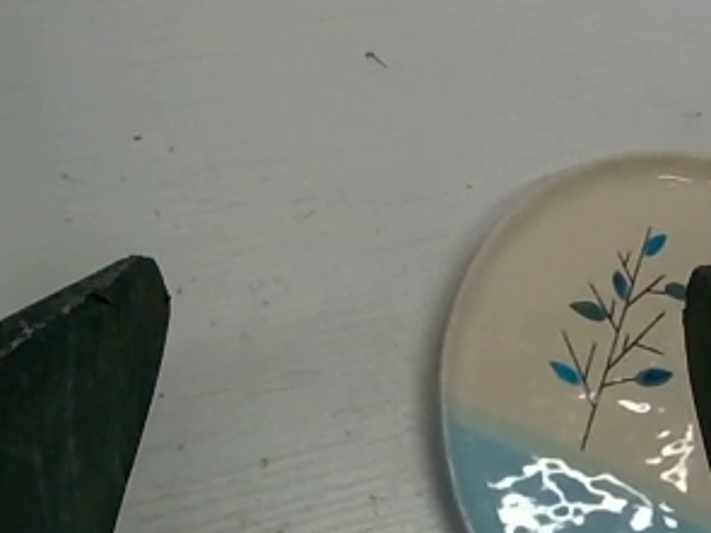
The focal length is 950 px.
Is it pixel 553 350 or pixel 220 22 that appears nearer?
pixel 553 350

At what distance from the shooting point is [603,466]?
314 mm

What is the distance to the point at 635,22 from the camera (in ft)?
1.332

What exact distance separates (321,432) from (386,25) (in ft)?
0.560

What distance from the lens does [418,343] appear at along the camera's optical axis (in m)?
0.332

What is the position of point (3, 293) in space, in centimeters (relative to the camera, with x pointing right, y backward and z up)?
(-11.3, -32.2, -0.8)

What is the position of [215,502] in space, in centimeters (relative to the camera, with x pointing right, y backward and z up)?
(-4.2, -30.3, -7.2)

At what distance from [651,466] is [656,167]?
0.385 ft

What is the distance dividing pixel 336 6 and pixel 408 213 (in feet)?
0.325

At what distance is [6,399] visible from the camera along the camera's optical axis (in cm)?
10.6

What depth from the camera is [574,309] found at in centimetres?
33.6

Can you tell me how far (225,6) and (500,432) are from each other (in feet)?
0.654

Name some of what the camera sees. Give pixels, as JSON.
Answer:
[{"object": "round cream-blue plate", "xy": [690, 435]}]

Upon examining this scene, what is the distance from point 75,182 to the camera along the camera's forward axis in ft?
1.118

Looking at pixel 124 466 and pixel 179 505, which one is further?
pixel 179 505

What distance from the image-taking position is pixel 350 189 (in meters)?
0.353

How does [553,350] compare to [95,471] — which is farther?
[553,350]

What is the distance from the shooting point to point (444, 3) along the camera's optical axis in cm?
39.5
